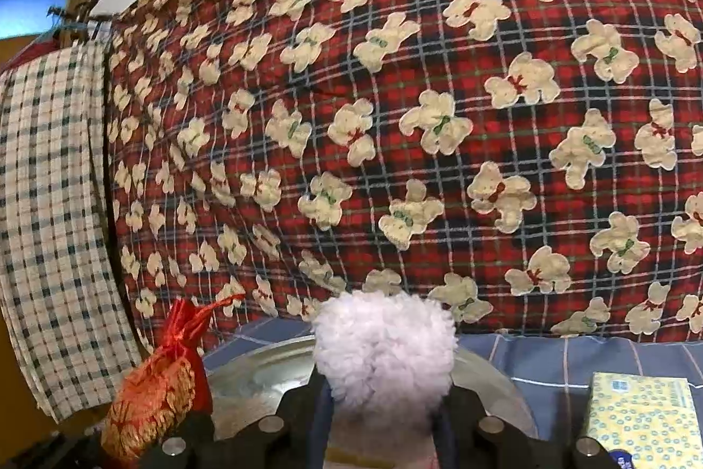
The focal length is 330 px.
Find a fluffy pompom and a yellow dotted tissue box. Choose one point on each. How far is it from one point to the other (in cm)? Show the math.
Fluffy pompom: at (384, 353), depth ≈ 9.5 cm
Yellow dotted tissue box: at (642, 416), depth ≈ 14.9 cm
Difference across the image ≈ 18.7 cm
Depth difference = 14.9 - 9.5 = 5.4 cm
Straight-line distance = √(difference across the image² + depth difference²) = √(18.7² + 5.4²) = 19.5 cm
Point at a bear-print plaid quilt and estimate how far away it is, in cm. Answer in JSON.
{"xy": [538, 122], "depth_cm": 27.4}
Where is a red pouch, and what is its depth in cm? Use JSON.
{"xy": [167, 387], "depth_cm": 12.5}
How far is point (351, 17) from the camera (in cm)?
31.3
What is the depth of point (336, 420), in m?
0.104
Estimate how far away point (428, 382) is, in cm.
8.9
